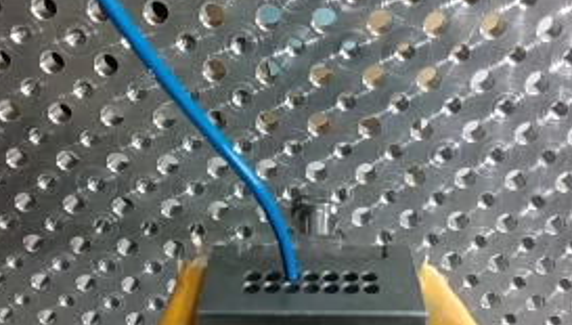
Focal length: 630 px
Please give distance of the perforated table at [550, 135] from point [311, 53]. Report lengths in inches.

approximately 3.9 inches

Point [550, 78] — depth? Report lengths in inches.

approximately 9.3 inches

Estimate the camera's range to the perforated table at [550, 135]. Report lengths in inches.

approximately 9.6 inches

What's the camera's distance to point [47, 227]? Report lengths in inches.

approximately 10.8 inches

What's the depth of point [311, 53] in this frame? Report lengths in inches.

approximately 9.3 inches

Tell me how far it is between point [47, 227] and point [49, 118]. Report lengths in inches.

approximately 2.0 inches

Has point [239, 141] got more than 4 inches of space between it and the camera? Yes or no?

yes

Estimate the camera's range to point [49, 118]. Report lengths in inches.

approximately 9.9 inches

